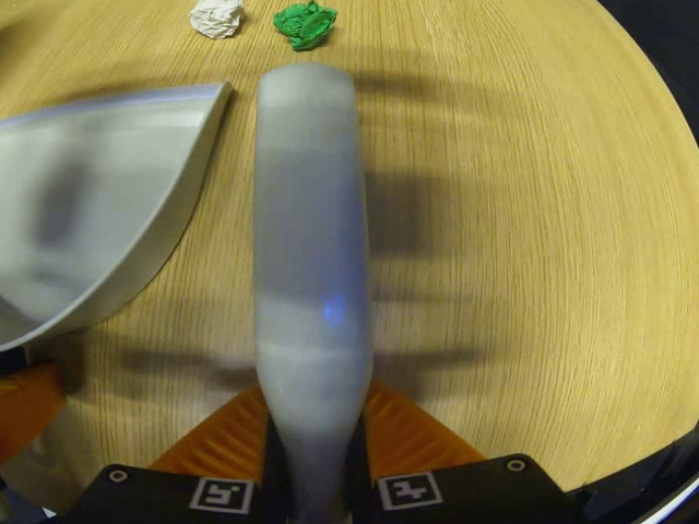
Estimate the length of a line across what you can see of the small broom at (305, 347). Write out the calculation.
True span ≈ 3.6 cm
Endpoints: (256, 349), (372, 345)
Span in pixels = √((372 - 256)² + (349 - 345)²) = 116 px
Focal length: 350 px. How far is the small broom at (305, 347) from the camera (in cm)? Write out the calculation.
Depth = focal length × true span / span in pixels = 350 × 3.6 / 116 = 10.9 cm
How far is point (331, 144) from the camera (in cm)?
11.1
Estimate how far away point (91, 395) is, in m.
0.148
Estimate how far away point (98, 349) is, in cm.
15.4
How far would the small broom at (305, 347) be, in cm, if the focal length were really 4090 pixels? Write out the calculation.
Depth = focal length × true span / span in pixels = 4090 × 3.6 / 116 = 126.9 cm
